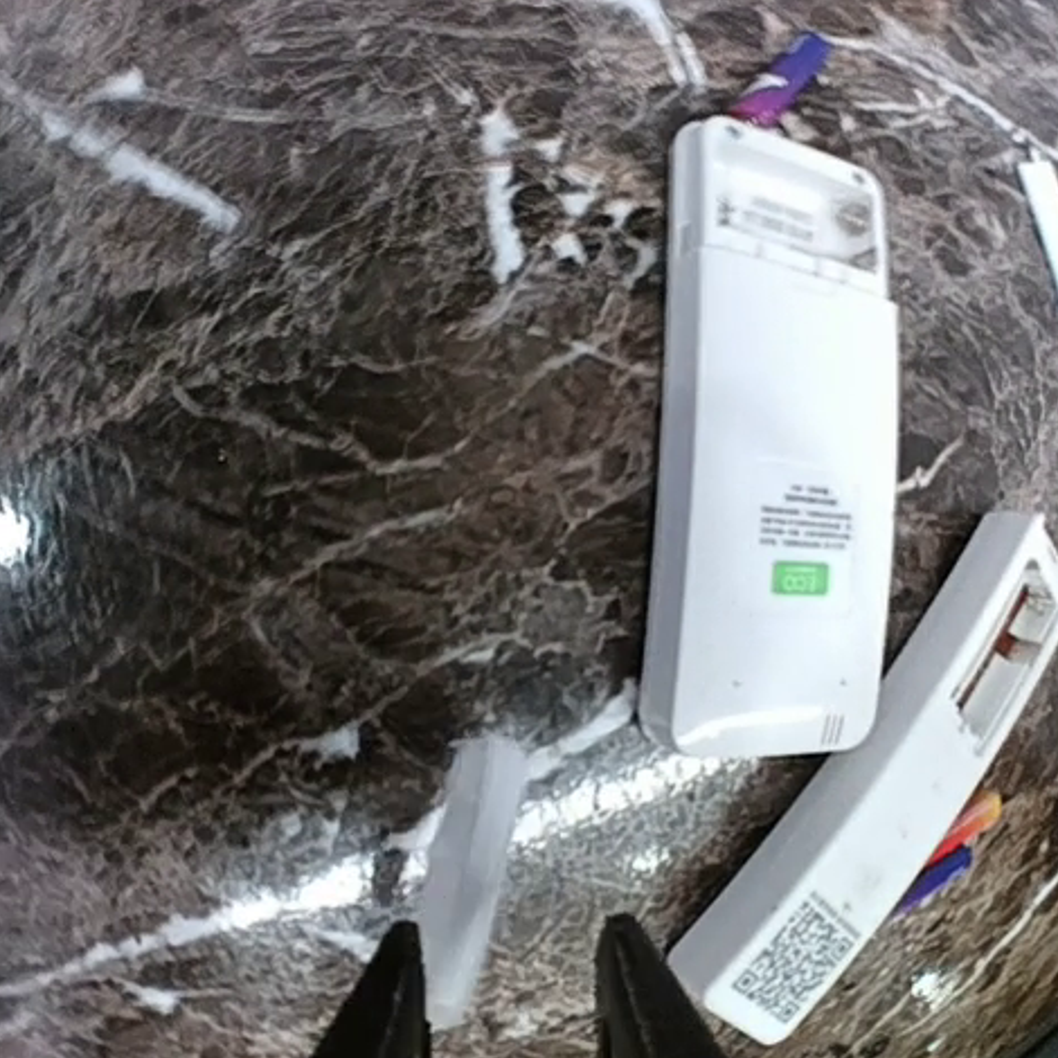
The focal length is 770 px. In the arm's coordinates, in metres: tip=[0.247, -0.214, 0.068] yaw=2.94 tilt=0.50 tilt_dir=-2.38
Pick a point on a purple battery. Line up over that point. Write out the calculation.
Purple battery: pixel (782, 82)
Spot straight below the gripper: (427, 813)
Error right in the picture ≈ 0.084 m
Error up in the picture ≈ 0.162 m
Picture right, in the arm's axes = (cos(yaw), sin(yaw)) = (cos(2.94), sin(2.94)) = (-0.980, 0.200)
Picture up, in the arm's axes = (-sin(yaw), cos(yaw)) = (-0.200, -0.980)
Move = error right × picture right + error up × picture up = 0.084 × (-0.980, 0.200) + 0.162 × (-0.200, -0.980) = (-0.115, -0.142) m
New position = tip + move = (0.247, -0.214) + (-0.115, -0.142) = (0.132, -0.356) m
Length of the move = √((-0.115)² + (-0.142)²) = 0.183 m
Already lined up (within 0.02 m)? 0.183 ≥ 0.02, so no
